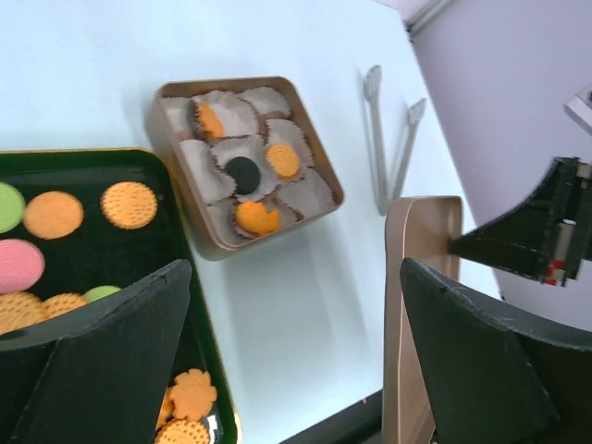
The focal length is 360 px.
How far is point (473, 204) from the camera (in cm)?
78.6
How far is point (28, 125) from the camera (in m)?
0.333
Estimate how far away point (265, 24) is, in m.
0.552
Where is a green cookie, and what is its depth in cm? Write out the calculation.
Position in the image: (11, 198)
Edge pixels: (12, 187), (12, 228)
Apparent size = 228 − 187 = 41 px
Actual size ≈ 3.5 cm
Depth = focal length × actual size / apparent size = 360 × 3.5 / 41 = 30.7 cm
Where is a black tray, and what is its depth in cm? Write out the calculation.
Position in the image: (99, 254)
Edge pixels: (82, 150), (102, 284)
Apparent size = √((102 − 82)² + (284 − 150)²) = 135 px
Actual size ≈ 12.7 cm
Depth = focal length × actual size / apparent size = 360 × 12.7 / 135 = 33.9 cm
